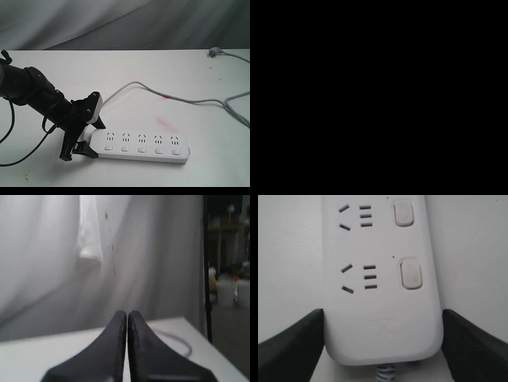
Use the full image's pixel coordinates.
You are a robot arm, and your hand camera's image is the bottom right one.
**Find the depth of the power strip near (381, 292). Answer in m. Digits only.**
0.110

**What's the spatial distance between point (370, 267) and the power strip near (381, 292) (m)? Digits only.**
0.017

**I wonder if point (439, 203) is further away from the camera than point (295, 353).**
Yes

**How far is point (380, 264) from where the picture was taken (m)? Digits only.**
0.113

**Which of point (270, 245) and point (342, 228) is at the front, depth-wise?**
point (342, 228)

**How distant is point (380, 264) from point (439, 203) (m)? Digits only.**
0.085

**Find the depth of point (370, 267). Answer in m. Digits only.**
0.114

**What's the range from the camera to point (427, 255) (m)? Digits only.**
0.116

